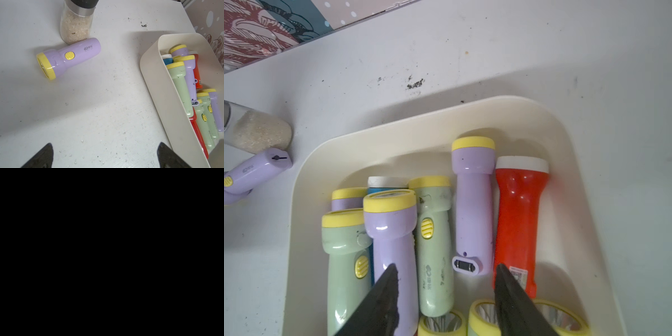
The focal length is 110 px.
distance, fingertips to the cream storage box at <159, 92>	20.7 centimetres
